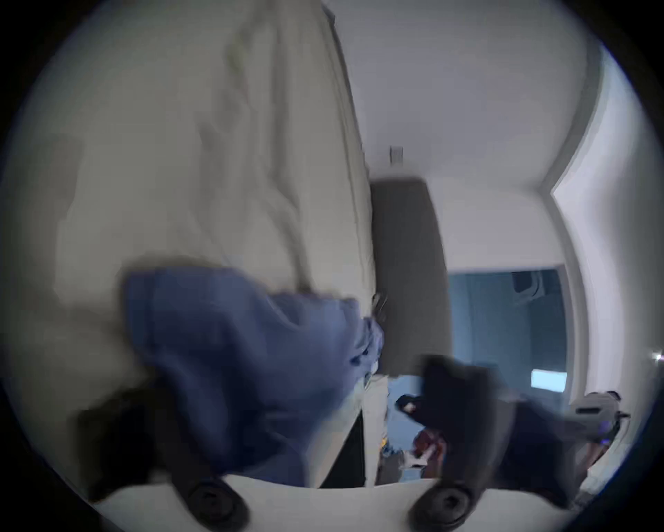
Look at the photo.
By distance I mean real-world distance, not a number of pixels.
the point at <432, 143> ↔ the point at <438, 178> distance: 37.7 centimetres
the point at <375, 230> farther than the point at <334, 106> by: 99.5 centimetres
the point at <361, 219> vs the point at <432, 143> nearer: the point at <361, 219>
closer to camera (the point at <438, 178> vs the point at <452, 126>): the point at <452, 126>
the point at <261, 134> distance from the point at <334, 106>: 37.2 centimetres
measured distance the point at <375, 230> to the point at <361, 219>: 65.4 centimetres
